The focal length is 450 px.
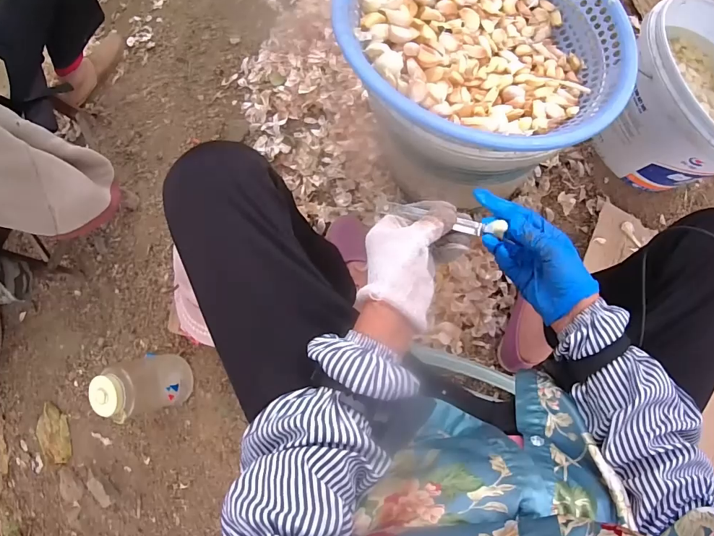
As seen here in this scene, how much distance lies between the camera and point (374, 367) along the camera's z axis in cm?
36.3

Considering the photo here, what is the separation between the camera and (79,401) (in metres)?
0.84

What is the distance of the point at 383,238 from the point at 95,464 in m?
0.89

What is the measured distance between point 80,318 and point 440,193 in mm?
811

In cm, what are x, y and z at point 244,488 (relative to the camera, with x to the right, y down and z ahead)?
(-9.7, 17.3, 32.2)

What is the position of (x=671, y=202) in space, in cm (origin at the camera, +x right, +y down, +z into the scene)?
(65.4, -16.6, 77.0)

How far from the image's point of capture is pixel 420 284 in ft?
1.29

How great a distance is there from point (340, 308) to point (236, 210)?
0.14 metres

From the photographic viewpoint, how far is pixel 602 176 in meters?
0.79

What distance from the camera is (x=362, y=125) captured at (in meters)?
0.82

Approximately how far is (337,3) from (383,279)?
1.008ft

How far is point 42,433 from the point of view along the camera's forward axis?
818mm

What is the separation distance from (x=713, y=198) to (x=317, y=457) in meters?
1.01

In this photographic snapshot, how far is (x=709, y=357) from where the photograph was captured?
0.37 m

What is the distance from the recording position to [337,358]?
365 mm

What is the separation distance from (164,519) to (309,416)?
2.359 ft

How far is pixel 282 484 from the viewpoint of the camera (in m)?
0.32

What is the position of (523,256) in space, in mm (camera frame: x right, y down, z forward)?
(168, -15, 431)
